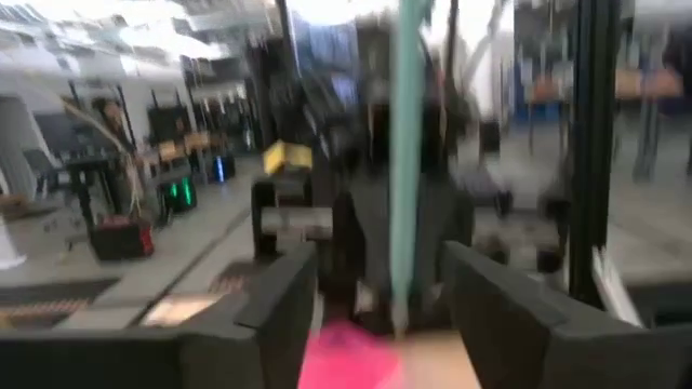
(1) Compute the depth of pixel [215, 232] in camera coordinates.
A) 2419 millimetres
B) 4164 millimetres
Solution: B) 4164 millimetres
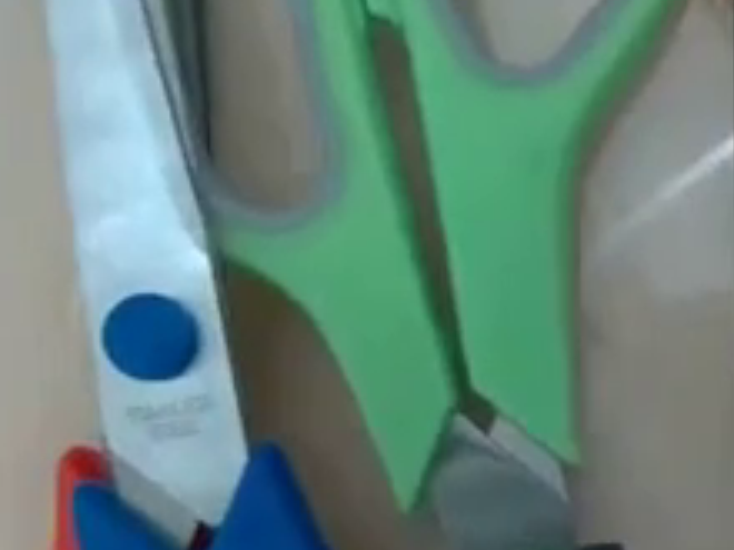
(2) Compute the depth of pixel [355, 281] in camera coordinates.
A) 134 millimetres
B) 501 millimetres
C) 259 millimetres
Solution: A) 134 millimetres
